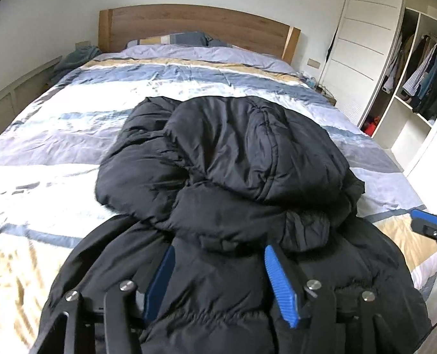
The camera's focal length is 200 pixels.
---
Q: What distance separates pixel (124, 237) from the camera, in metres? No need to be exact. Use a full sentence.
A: Seen from the camera, pixel (124, 237) lies at a depth of 0.21 m.
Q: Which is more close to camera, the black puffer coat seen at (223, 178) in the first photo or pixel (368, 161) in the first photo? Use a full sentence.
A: Between the black puffer coat seen at (223, 178) in the first photo and pixel (368, 161) in the first photo, the one closer to the camera is the black puffer coat seen at (223, 178) in the first photo.
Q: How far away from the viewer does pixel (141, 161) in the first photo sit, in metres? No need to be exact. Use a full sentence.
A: Pixel (141, 161) in the first photo sits 0.26 m from the camera.
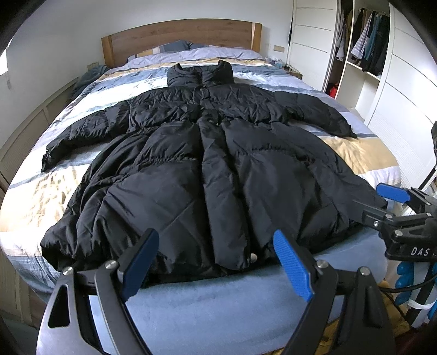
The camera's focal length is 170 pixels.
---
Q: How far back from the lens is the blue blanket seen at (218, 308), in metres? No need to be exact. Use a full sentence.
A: The photo places the blue blanket seen at (218, 308) at a depth of 0.18 m.
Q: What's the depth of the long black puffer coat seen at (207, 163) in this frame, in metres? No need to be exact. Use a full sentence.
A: The estimated depth of the long black puffer coat seen at (207, 163) from the camera is 0.27 m.
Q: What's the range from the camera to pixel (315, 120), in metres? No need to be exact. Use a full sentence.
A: The camera depth at pixel (315, 120) is 0.46 m.
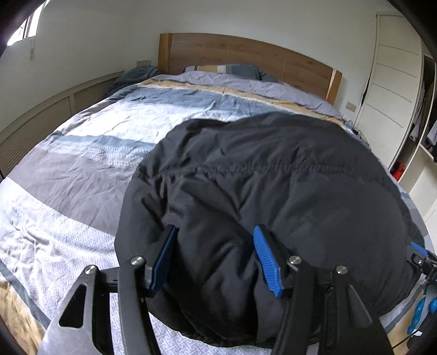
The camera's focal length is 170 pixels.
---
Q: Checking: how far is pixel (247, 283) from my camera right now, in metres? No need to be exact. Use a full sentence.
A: Pixel (247, 283) lies at roughly 0.09 m from the camera.
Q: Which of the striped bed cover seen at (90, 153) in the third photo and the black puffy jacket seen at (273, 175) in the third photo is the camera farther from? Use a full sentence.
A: Of the two, the striped bed cover seen at (90, 153) in the third photo and the black puffy jacket seen at (273, 175) in the third photo, the farther is the striped bed cover.
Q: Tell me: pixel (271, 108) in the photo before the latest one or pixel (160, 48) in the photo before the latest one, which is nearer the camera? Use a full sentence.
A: Of pixel (271, 108) in the photo before the latest one and pixel (160, 48) in the photo before the latest one, the shallower in depth is pixel (271, 108) in the photo before the latest one.
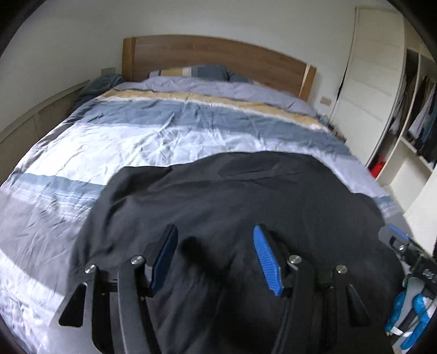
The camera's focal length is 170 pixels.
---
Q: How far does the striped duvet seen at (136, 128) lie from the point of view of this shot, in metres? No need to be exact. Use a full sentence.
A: The camera depth at the striped duvet seen at (136, 128) is 0.54 m.
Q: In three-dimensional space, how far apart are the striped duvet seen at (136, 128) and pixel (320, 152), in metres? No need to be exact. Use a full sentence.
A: Measured point to point, the striped duvet seen at (136, 128) and pixel (320, 152) are 0.78 m apart.
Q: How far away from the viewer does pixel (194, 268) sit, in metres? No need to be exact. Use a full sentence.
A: In this image, the depth of pixel (194, 268) is roughly 0.11 m.
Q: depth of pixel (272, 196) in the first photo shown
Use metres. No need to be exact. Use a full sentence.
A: In camera coordinates, pixel (272, 196) in the first photo shown has a depth of 0.22 m.
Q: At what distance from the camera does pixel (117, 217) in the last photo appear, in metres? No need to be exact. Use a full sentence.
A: From where the picture was taken, pixel (117, 217) in the last photo is about 0.16 m away.
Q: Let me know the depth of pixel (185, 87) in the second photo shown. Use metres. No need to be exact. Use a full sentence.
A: Pixel (185, 87) in the second photo shown appears at a camera distance of 0.55 m.
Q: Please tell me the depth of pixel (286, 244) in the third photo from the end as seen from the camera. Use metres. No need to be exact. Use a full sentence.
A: Relative to the camera, pixel (286, 244) in the third photo from the end sits at a depth of 0.09 m.
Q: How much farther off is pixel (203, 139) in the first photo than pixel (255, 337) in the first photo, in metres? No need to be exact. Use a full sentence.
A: The difference in camera distance, pixel (203, 139) in the first photo minus pixel (255, 337) in the first photo, is 0.12 m.
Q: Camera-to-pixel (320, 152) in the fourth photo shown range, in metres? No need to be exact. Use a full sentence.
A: Pixel (320, 152) in the fourth photo shown appears at a camera distance of 0.67 m.
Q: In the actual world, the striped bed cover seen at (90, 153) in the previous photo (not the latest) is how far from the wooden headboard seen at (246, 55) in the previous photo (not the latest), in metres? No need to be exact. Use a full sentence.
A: Measured point to point, the striped bed cover seen at (90, 153) in the previous photo (not the latest) and the wooden headboard seen at (246, 55) in the previous photo (not the latest) are 1.55 m apart.
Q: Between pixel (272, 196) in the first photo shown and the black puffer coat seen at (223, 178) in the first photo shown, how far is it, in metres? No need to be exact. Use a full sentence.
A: The vector from the black puffer coat seen at (223, 178) in the first photo shown to pixel (272, 196) in the first photo shown has a length of 0.06 m.
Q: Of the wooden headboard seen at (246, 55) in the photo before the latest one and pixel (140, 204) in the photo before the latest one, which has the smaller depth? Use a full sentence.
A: The nearer to the camera, of the wooden headboard seen at (246, 55) in the photo before the latest one and pixel (140, 204) in the photo before the latest one, is pixel (140, 204) in the photo before the latest one.
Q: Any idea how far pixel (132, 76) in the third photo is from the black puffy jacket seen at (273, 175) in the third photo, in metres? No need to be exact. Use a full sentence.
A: The straight-line distance between pixel (132, 76) in the third photo and the black puffy jacket seen at (273, 175) in the third photo is 1.62 m.
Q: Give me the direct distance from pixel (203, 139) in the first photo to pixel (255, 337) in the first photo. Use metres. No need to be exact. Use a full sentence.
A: The direct distance between pixel (203, 139) in the first photo and pixel (255, 337) in the first photo works out to 0.24 m.
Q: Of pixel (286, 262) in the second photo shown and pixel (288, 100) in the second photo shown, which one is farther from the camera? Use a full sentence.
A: When pixel (288, 100) in the second photo shown and pixel (286, 262) in the second photo shown are compared by camera distance, the farther is pixel (288, 100) in the second photo shown.
